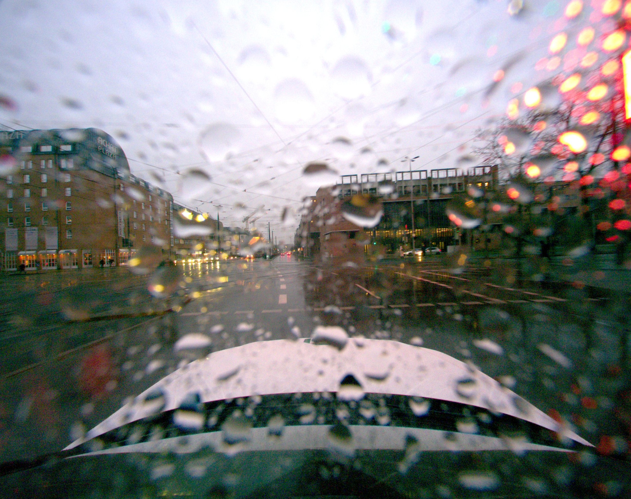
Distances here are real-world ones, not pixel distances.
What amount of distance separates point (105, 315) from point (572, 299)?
1295 centimetres

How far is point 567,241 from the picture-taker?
79.1m

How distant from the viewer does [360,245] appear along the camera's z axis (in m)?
58.5

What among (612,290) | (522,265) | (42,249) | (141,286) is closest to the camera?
(612,290)

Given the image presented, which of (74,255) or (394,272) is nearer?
(394,272)

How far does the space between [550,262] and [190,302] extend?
24643mm

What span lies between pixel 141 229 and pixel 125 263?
10.2m

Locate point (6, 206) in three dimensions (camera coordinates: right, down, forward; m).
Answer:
(-61.66, -8.06, 46.41)

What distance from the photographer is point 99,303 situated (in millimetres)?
8910

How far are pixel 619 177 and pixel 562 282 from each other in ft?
37.8

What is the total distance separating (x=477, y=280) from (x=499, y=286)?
1.45 m

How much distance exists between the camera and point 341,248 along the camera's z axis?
59.0m

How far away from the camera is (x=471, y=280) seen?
428 inches

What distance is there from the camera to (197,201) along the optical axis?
2433 centimetres

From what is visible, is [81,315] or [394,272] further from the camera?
[394,272]

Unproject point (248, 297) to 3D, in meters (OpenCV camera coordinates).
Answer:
(-2.47, 1.69, 8.15)

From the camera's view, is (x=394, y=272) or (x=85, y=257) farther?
(x=85, y=257)

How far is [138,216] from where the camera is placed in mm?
60053

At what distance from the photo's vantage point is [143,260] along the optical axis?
6157 centimetres

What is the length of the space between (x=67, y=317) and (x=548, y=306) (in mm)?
13404

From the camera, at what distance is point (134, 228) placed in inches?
2286

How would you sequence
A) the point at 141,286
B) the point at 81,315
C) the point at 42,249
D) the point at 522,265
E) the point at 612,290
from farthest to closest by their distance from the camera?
the point at 42,249
the point at 522,265
the point at 141,286
the point at 612,290
the point at 81,315

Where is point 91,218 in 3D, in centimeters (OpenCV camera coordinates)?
(-4487, -573, 4646)
